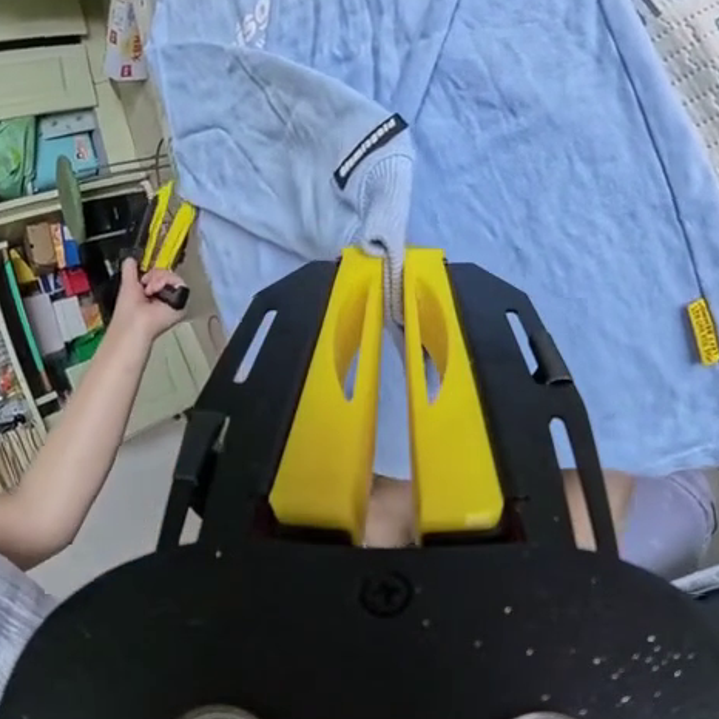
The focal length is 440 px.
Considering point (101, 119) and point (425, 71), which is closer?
point (425, 71)

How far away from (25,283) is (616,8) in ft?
9.730

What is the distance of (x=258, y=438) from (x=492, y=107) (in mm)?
300

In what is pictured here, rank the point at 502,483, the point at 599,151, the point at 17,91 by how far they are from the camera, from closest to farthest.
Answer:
1. the point at 502,483
2. the point at 599,151
3. the point at 17,91

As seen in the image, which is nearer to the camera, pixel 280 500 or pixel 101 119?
pixel 280 500

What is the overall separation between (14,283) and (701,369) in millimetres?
2767

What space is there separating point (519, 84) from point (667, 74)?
0.106 meters

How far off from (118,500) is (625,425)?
3.013 m

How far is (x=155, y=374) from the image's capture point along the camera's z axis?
2419 mm

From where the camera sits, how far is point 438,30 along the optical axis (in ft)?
0.878

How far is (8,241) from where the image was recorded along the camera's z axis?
201.2 centimetres

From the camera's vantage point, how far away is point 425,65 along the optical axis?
281mm

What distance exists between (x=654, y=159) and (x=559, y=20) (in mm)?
115

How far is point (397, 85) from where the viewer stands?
298 mm

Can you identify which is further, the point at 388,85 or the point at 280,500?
the point at 388,85

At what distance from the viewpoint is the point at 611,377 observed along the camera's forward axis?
306 millimetres

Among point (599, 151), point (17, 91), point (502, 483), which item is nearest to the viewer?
point (502, 483)

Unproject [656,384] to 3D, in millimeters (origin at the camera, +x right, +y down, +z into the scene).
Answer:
(223, 29, 287)

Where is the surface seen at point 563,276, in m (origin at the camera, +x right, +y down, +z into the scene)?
(0.150, -0.057, 0.295)

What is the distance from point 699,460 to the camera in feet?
0.932

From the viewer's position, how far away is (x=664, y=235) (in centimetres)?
23.9

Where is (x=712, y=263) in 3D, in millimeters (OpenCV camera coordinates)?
(231, -52, 223)

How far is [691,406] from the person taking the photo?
0.902ft
